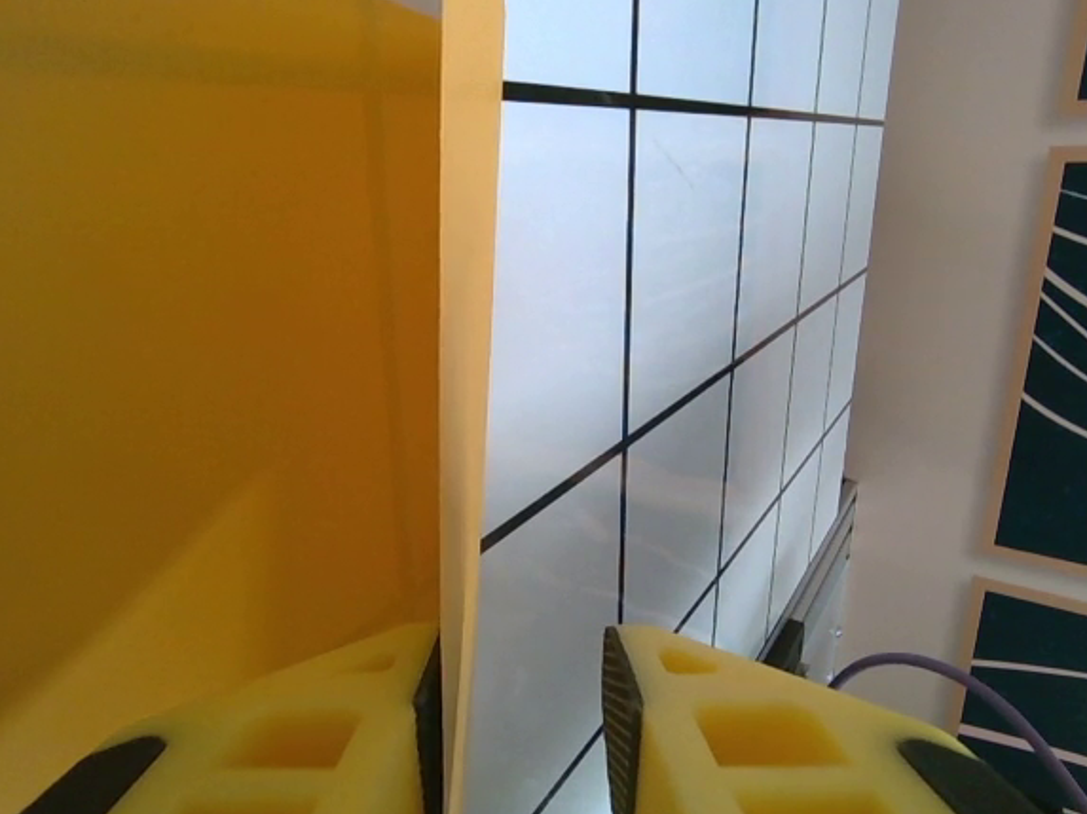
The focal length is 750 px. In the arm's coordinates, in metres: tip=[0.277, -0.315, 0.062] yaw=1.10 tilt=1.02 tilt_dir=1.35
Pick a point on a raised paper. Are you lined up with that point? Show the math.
Raised paper: at (202, 342)
Spot straight below the gripper: (256, 553)
Error right in the image ≈ -0.007 m
Error up in the image ≈ 0.036 m
Image right, in the arm's axes = (cos(yaw), sin(yaw)) = (cos(1.10), sin(1.10)) = (0.454, 0.891)
Image up, in the arm's axes = (-sin(yaw), cos(yaw)) = (-0.891, 0.454)
Move = error right × image right + error up × image up = -0.007 × (0.454, 0.891) + 0.036 × (-0.891, 0.454) = (-0.035, 0.010) m
Target = tip + move = (0.277, -0.315) + (-0.035, 0.010) = (0.242, -0.305) m
Length of the move = √((-0.035)² + 0.010²) = 0.036 m
Lined up (within 0.02 m)? 0.036 ≥ 0.02, so no
